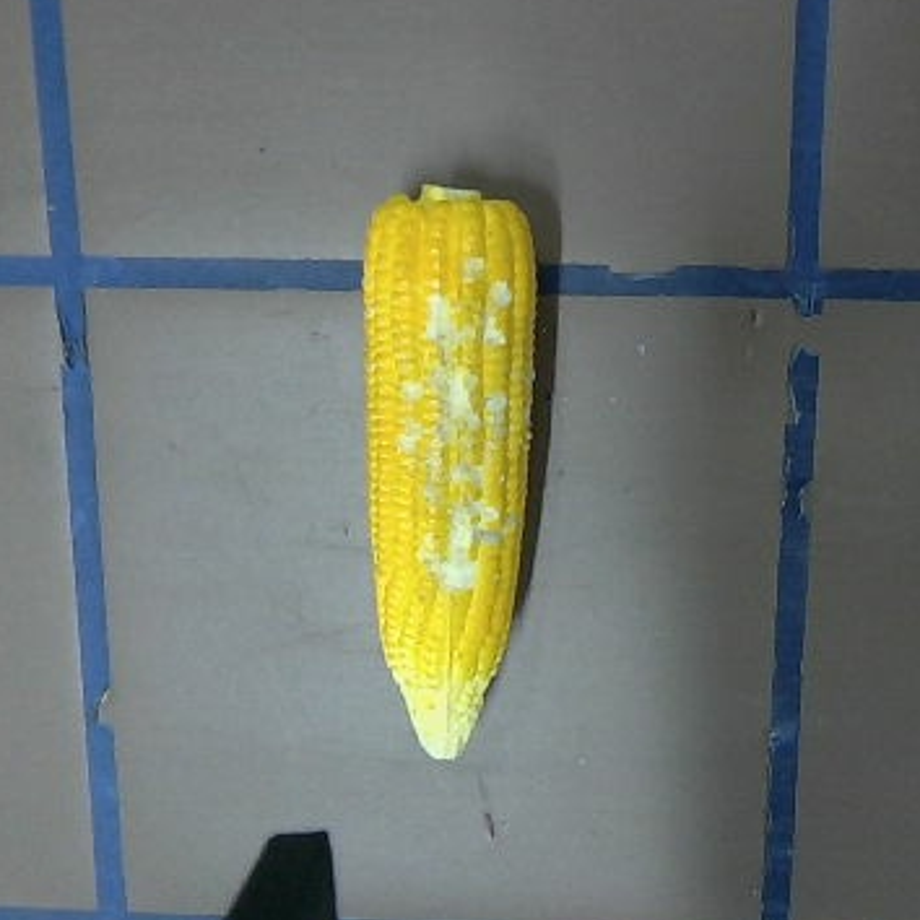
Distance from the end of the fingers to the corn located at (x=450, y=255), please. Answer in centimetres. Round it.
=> Around 22 centimetres to the corn.
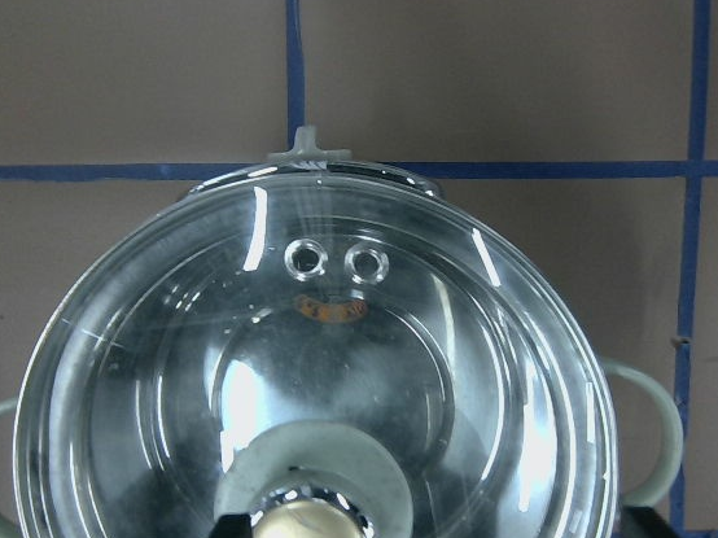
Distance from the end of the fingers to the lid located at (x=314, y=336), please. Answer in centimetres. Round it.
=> Around 18 centimetres to the lid.
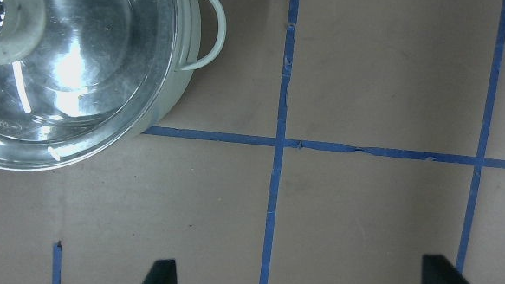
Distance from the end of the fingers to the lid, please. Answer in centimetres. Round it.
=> Around 34 centimetres to the lid.
